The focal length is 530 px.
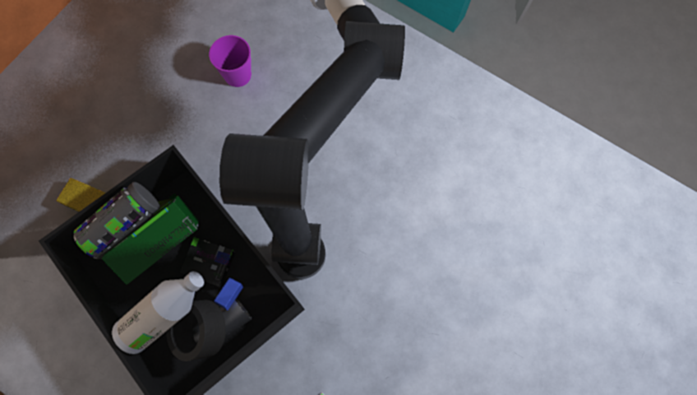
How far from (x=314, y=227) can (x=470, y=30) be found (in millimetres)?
1662

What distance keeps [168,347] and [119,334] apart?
0.469ft

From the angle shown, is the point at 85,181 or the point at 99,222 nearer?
the point at 99,222

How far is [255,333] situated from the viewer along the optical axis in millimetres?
1048

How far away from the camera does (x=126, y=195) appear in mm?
952

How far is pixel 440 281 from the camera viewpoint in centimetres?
108.7

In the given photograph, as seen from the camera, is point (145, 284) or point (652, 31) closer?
point (145, 284)

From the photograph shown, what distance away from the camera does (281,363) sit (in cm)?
103.6

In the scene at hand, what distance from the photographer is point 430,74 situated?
1.22m

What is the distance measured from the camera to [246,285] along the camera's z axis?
107.5 cm

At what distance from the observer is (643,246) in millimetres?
1116

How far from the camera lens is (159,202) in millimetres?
1080

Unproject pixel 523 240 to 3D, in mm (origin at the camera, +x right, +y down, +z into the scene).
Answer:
(370, 91, 1115)

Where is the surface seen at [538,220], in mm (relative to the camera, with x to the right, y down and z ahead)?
(406, 50, 1128)

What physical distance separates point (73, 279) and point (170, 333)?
209 millimetres

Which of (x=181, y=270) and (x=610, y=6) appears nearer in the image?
(x=181, y=270)

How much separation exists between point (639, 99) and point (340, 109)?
79.68 inches
